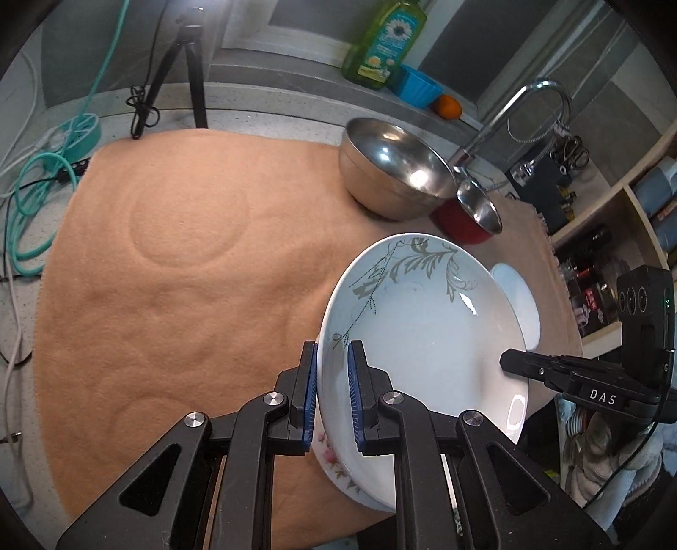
**Distance to pixel <480, 282> exceeds distance to pixel <159, 343> by how much? (in millimetres)**
25 mm

**Distance to pixel <241, 219> exceeds distance to pixel <404, 261> by how much? (in millimetres)**
62 mm

**Distance to pixel <447, 81> exceeds distance to pixel <129, 248> by how much? (in millimetres)**
328 mm

**Estimate how far from the lens pixel <407, 345> is. (in millimetres)**
157 mm

**What's the straight distance from pixel <129, 248> over to pixel <480, 282>? (in millimetres)**
285 mm

